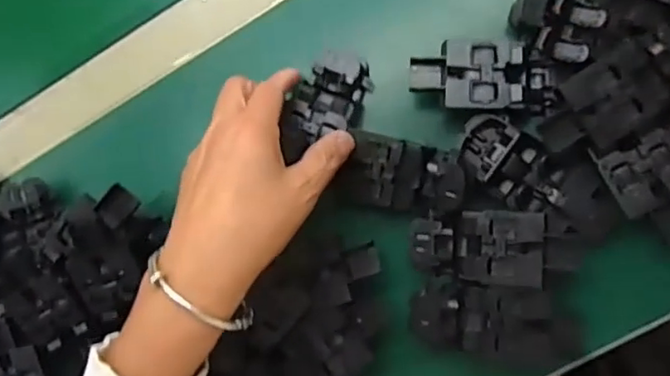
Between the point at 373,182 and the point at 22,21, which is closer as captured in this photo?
the point at 373,182

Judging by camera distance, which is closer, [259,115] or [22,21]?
[259,115]

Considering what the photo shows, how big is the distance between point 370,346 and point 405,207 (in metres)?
0.089

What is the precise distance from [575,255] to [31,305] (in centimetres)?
34.9

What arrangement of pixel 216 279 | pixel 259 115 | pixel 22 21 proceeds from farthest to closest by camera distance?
pixel 22 21 → pixel 259 115 → pixel 216 279

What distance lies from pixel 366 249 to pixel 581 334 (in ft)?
0.455

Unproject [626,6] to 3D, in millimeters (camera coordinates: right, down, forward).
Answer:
(172, -107, 350)

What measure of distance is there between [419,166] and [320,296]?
0.101 m

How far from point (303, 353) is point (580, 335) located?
6.63 inches

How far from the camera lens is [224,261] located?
0.970 ft

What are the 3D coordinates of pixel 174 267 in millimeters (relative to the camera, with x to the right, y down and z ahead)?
(-81, 40, 300)

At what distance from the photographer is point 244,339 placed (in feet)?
1.225

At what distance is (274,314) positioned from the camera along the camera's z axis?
37.0cm

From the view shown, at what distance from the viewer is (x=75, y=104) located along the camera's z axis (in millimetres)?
435

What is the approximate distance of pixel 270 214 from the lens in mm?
309

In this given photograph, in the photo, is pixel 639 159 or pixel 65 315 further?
pixel 65 315

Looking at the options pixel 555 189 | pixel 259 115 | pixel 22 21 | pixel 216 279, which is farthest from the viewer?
pixel 22 21

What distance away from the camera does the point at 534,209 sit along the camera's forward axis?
0.370m

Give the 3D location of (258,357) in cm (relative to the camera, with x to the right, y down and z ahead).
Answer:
(-4.8, 10.7, 37.3)

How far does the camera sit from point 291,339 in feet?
1.215

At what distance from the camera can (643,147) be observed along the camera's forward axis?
0.341 metres

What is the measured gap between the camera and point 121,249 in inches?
14.88

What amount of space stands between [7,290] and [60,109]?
13.3cm
